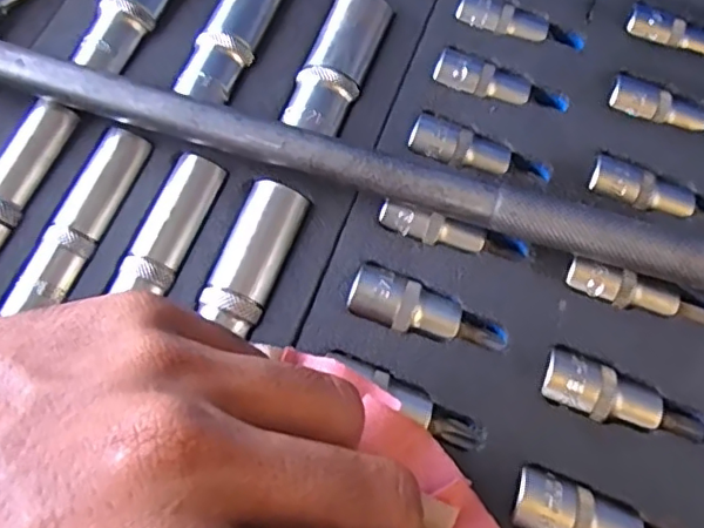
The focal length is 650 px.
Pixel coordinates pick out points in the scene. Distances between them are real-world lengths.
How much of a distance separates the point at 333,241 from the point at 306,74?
0.069 meters

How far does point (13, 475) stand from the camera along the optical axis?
0.124 m

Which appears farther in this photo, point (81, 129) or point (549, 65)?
point (549, 65)

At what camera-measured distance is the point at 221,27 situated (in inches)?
9.82

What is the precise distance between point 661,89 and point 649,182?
0.044 m

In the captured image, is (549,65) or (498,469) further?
(549,65)

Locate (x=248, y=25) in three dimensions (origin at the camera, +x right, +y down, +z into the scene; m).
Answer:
(-0.043, -0.098, 0.257)

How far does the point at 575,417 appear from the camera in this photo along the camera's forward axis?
0.219 meters

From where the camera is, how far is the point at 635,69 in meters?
0.265

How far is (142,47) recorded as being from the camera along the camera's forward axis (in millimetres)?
252

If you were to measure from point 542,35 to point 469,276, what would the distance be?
0.114m

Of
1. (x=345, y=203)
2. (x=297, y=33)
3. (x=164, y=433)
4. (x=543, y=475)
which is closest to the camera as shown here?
(x=164, y=433)

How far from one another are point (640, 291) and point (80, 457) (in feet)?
0.610

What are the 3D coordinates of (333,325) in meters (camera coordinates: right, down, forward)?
(-0.006, 0.020, 0.223)

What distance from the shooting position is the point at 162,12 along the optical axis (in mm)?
259

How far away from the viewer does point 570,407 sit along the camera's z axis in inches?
8.63

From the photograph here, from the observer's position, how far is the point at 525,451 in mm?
214

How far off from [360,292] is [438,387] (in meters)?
0.040

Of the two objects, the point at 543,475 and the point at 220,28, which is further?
the point at 220,28

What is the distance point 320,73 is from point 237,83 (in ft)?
0.109

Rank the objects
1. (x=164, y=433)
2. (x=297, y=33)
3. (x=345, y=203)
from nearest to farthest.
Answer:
1. (x=164, y=433)
2. (x=345, y=203)
3. (x=297, y=33)

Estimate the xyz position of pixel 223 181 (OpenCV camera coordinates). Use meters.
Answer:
(-0.048, -0.031, 0.238)

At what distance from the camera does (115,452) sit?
0.411ft
